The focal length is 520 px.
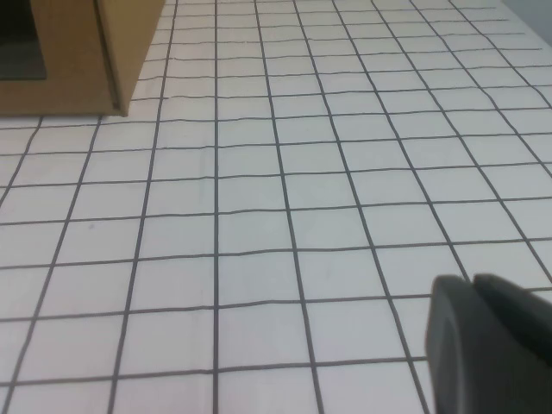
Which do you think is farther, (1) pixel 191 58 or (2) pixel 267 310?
(1) pixel 191 58

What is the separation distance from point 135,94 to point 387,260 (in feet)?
0.92

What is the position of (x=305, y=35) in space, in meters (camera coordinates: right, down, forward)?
(0.040, -0.193, 0.571)

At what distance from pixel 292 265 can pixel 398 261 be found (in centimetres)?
6.3

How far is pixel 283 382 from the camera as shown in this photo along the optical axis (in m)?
0.25

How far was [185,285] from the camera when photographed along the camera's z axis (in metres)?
0.30

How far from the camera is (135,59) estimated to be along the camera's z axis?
0.47 metres

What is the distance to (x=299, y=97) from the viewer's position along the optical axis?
0.47m

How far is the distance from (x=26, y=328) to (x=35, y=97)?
0.713 ft

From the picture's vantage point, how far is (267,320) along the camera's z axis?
0.909 feet

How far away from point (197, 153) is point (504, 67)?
320 millimetres

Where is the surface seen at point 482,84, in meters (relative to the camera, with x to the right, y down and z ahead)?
(0.196, -0.119, 0.484)

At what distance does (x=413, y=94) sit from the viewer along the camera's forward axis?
0.47m

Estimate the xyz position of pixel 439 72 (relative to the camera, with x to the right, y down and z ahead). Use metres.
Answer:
(0.163, -0.134, 0.502)

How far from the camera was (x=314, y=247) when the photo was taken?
31.9 cm

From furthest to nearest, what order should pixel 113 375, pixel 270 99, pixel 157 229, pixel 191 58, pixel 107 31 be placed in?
pixel 191 58, pixel 270 99, pixel 107 31, pixel 157 229, pixel 113 375

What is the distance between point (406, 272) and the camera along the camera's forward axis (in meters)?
0.30

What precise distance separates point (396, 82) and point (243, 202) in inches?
8.73

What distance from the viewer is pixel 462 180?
1.219 ft

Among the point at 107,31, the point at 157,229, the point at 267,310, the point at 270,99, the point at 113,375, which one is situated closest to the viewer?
the point at 113,375

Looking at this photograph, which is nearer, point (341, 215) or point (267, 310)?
point (267, 310)

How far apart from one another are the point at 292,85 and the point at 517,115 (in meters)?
0.19

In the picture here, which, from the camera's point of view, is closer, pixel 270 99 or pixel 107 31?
pixel 107 31
